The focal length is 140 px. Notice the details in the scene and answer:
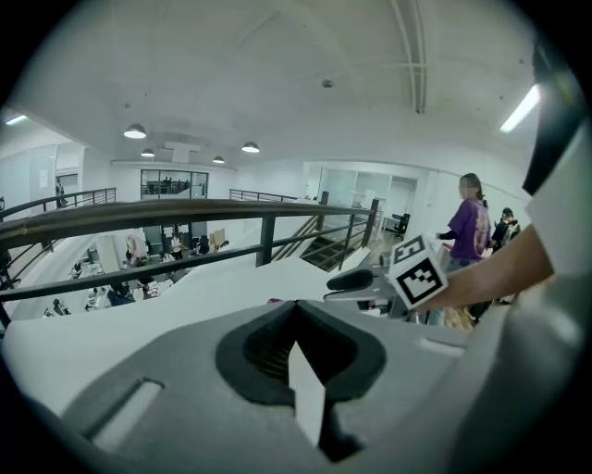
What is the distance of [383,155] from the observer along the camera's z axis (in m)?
2.784

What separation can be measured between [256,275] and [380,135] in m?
4.080

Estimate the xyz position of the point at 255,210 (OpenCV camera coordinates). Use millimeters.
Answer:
(-181, -112, 610)

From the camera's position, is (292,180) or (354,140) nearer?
(354,140)

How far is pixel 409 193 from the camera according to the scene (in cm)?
418.9

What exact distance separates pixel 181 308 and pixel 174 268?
0.191 meters

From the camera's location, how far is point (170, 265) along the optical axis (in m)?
0.405

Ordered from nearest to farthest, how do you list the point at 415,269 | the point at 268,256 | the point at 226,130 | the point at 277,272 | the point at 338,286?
the point at 415,269, the point at 338,286, the point at 277,272, the point at 268,256, the point at 226,130

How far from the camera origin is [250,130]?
4042 millimetres

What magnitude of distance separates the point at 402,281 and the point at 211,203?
57.1 cm

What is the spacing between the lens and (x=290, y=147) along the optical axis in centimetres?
417.7

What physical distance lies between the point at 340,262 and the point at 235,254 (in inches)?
68.56

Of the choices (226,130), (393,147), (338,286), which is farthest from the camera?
(226,130)

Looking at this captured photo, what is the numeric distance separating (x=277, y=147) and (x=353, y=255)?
433.3 cm

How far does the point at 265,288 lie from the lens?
0.465 meters

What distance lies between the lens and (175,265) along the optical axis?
1.372ft

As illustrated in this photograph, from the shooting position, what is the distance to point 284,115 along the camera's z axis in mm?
3314

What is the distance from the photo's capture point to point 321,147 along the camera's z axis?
3.623 m

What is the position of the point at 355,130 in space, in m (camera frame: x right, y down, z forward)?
(1.559, -2.738, 2.990)

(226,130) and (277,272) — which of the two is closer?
(277,272)

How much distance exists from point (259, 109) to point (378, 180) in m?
4.604

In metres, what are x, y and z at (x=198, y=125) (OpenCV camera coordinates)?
(-3.208, -3.624, 3.311)

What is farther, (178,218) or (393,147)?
(393,147)
